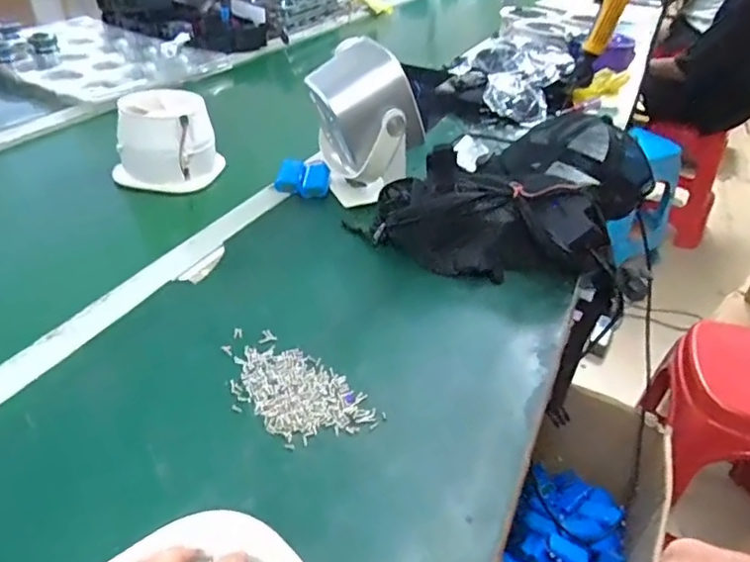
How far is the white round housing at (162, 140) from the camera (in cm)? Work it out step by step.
Edges: (114, 167), (225, 167)
Physical span ≈ 16.1 cm
Apparent span = 225 - 114 = 111 px
Focal length ≈ 590 px
Distance from the camera = focal length × physical span / apparent span = 590 × 16.1 / 111 = 85.6 cm
